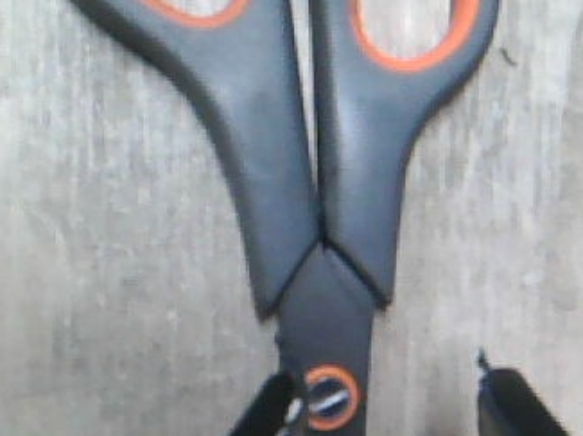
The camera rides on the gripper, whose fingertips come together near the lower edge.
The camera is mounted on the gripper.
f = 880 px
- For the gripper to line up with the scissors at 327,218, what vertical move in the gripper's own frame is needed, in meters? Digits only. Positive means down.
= -0.016
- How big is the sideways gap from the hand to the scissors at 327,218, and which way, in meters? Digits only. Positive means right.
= -0.013
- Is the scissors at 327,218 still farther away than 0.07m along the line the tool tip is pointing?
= No
